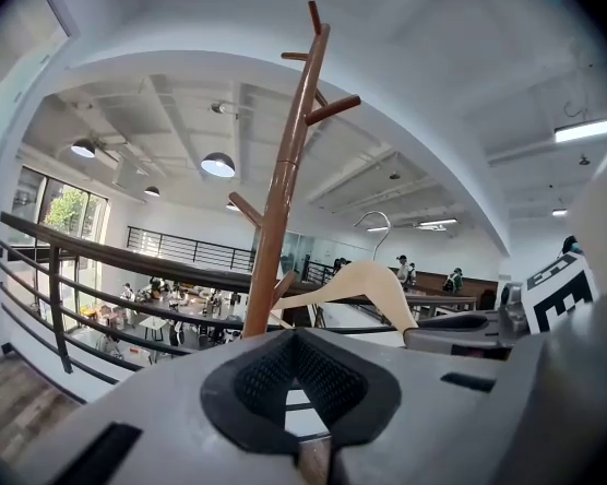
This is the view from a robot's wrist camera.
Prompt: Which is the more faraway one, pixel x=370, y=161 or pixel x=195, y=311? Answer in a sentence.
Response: Ranking pixel x=370, y=161 and pixel x=195, y=311 by depth, the farther comes out as pixel x=195, y=311.

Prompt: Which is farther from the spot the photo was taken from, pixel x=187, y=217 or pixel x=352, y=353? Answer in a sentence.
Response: When pixel x=187, y=217 and pixel x=352, y=353 are compared by camera distance, the farther is pixel x=187, y=217.

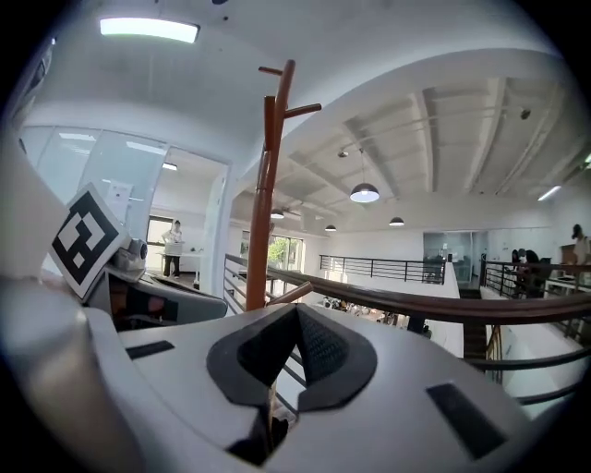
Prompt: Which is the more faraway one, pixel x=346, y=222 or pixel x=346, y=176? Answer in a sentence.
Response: Ranking pixel x=346, y=222 and pixel x=346, y=176 by depth, the farther comes out as pixel x=346, y=222.

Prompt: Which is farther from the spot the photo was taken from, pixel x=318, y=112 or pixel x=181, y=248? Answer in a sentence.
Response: When pixel x=318, y=112 and pixel x=181, y=248 are compared by camera distance, the farther is pixel x=181, y=248.

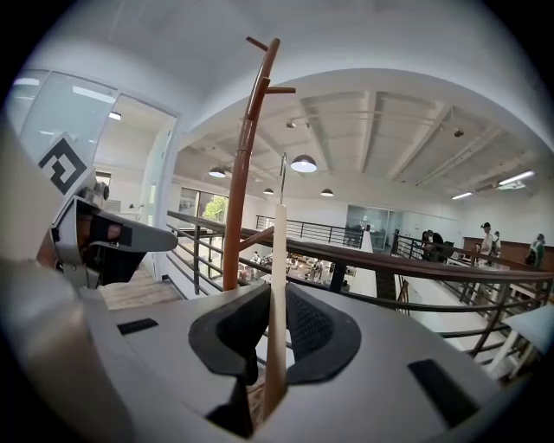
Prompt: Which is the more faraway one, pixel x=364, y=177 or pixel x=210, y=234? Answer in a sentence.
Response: Ranking pixel x=364, y=177 and pixel x=210, y=234 by depth, the farther comes out as pixel x=210, y=234.

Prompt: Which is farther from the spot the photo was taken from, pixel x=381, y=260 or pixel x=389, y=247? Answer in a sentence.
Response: When pixel x=381, y=260 and pixel x=389, y=247 are compared by camera distance, the farther is pixel x=389, y=247.

